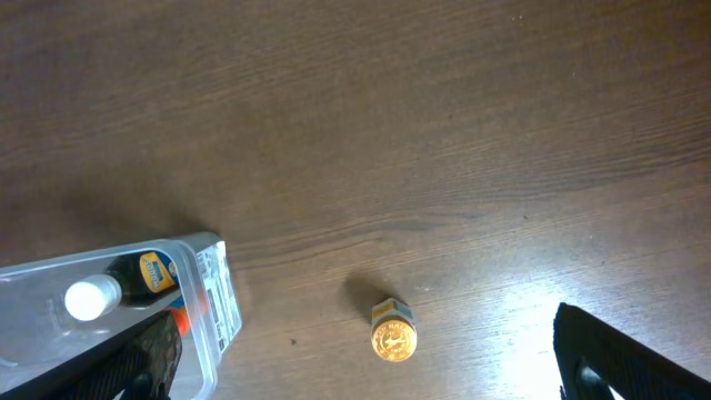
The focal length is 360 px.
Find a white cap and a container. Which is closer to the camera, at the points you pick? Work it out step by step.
White cap: at (92, 298), depth ~ 25.6 cm
Container: at (46, 338), depth ~ 39.0 cm
Comparison: 25.6 < 39.0
Closer: white cap
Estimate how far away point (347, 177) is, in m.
0.354
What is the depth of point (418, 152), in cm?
34.8
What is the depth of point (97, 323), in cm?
38.4
